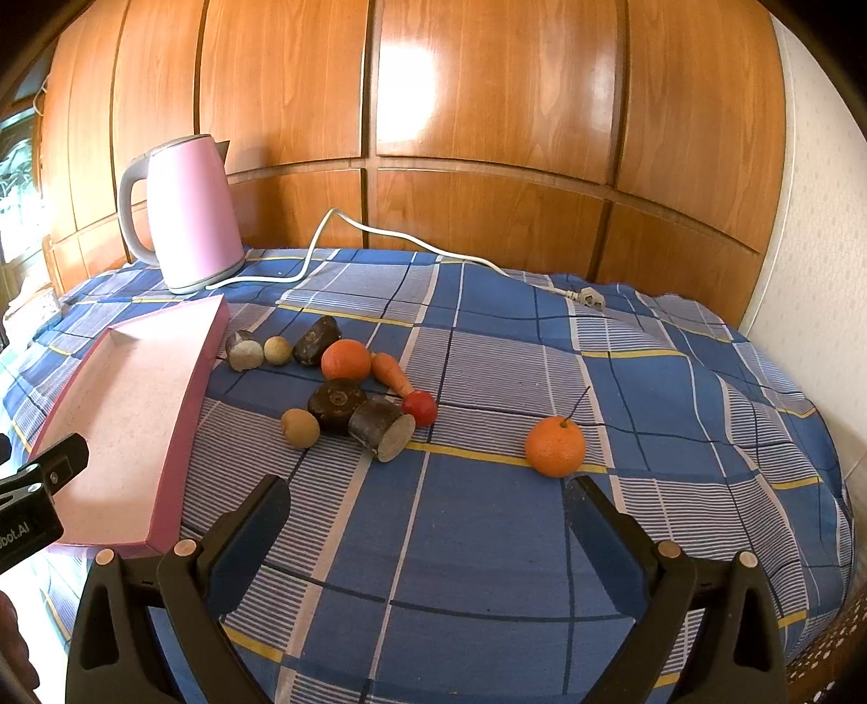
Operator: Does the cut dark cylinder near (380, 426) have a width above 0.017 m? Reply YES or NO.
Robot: YES.
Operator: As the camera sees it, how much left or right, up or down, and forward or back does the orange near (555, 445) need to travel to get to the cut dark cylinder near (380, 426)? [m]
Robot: left by 0.106, up by 0.013, forward by 0.001
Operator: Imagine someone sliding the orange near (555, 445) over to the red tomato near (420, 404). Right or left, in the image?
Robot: left
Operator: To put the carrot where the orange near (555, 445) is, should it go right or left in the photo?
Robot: right
